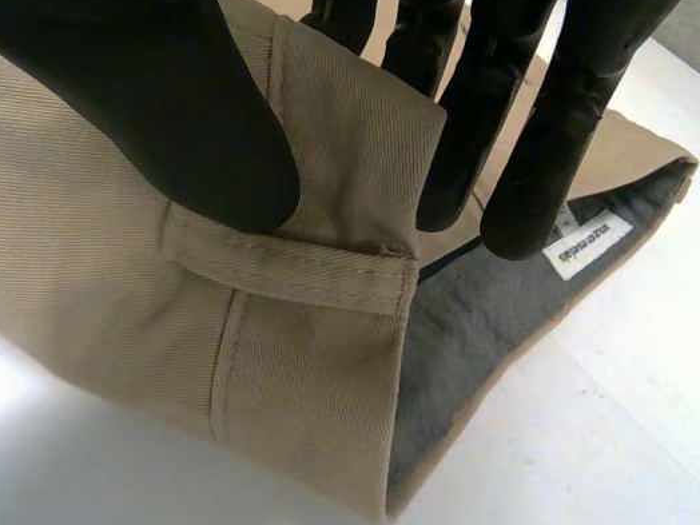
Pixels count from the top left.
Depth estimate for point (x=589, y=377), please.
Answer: 205 millimeters
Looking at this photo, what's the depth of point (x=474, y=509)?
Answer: 159 millimeters
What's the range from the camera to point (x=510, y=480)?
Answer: 168 millimeters
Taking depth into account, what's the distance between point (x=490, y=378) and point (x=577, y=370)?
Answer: 44 millimeters
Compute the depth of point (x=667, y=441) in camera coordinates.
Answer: 200 millimeters
